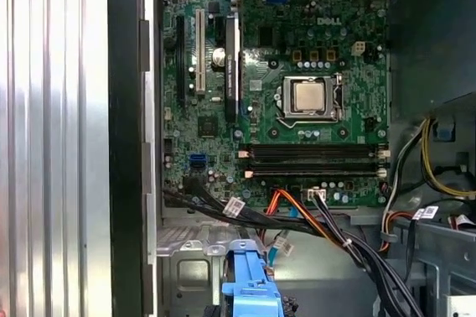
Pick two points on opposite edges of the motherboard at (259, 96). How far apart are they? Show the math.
True size ≈ 24.5 cm
Endpoints: (162, 96), (388, 96)
Apparent size = 388 - 162 = 226 px
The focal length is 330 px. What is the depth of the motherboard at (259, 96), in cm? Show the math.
Distance from the camera = focal length * true size / apparent size = 330 * 24.5 / 226 = 35.8 cm
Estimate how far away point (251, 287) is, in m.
0.142
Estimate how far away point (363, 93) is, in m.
0.359
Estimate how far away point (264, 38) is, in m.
0.356
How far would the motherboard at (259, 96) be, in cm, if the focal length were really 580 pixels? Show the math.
Distance from the camera = focal length * true size / apparent size = 580 * 24.5 / 226 = 62.9 cm
